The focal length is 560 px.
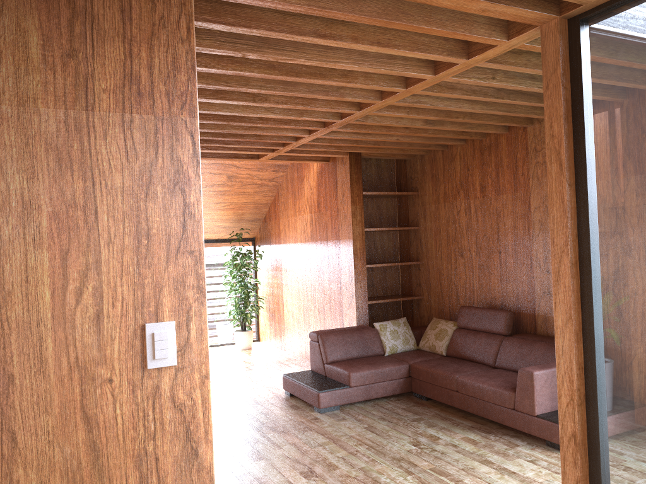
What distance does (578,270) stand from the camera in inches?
94.5

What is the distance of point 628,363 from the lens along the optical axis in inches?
88.3

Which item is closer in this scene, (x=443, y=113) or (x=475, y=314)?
(x=443, y=113)

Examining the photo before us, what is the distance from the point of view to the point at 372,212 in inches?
249

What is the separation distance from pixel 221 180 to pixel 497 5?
5170mm

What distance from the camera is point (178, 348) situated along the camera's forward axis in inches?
62.9

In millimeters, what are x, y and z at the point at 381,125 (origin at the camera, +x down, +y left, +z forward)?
(-935, -382, 4349)

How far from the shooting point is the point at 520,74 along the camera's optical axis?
3.43 meters

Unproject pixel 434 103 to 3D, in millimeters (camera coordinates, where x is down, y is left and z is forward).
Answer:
(-970, -704, 3829)

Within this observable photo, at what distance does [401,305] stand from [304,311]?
1.22 metres

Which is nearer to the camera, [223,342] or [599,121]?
[599,121]

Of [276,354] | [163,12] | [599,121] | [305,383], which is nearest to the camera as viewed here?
[163,12]

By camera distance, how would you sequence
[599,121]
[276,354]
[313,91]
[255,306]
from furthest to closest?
[255,306] > [276,354] > [313,91] > [599,121]

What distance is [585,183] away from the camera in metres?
2.35

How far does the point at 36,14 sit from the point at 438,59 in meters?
1.95

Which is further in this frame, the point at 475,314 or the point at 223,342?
the point at 223,342

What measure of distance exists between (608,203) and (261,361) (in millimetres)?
5232

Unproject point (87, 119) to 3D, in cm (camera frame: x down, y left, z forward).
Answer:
(-34, 66, 150)

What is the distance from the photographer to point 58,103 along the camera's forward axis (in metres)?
1.47

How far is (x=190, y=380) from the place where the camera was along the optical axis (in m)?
1.61

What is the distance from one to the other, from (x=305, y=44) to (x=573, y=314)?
178 cm

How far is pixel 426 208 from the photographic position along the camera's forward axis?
5.97m

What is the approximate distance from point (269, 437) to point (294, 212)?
344cm
